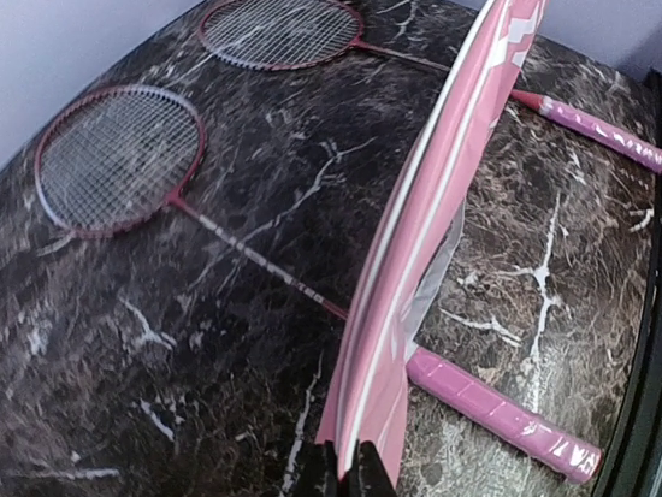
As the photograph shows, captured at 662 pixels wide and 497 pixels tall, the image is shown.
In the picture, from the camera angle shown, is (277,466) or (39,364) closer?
(277,466)

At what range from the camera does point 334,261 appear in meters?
0.34

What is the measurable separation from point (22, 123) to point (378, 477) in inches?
23.31

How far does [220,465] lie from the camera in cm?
25.9

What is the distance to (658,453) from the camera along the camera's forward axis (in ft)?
0.79

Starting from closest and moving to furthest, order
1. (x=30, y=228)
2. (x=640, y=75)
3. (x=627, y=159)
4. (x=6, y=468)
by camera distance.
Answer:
(x=6, y=468) < (x=30, y=228) < (x=627, y=159) < (x=640, y=75)

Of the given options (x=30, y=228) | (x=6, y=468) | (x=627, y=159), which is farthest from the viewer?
(x=627, y=159)

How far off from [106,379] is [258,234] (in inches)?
7.03

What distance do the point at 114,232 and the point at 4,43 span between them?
0.31 m

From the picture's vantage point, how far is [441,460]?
10.15 inches

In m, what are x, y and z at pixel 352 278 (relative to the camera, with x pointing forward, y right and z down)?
(0.329, 0.017, 0.024)

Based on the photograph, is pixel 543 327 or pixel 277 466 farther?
pixel 543 327

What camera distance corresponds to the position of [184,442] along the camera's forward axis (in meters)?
0.27

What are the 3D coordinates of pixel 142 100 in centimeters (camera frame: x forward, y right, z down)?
(44.5, -22.9, -17.9)

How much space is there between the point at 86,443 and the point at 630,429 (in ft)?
1.43

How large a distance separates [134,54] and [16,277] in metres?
0.35

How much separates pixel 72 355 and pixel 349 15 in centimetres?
54.2

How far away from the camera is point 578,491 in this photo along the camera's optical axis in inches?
9.29

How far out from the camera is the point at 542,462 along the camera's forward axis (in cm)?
25.1

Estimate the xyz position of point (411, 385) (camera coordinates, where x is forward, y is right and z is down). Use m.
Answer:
(0.286, 0.058, 0.100)

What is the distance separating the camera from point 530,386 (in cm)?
28.0

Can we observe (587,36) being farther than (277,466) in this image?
Yes

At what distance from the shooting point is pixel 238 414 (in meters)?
0.28
